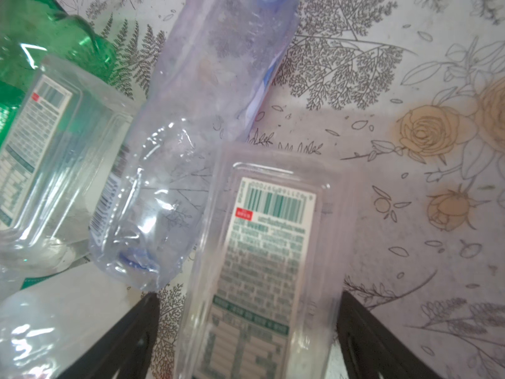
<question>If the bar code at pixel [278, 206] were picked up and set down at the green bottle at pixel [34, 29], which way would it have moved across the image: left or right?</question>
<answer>Left.</answer>
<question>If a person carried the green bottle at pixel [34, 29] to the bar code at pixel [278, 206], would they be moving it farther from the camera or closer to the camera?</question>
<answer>Closer.</answer>
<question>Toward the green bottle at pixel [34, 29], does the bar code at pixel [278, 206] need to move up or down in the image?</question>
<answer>Up.</answer>
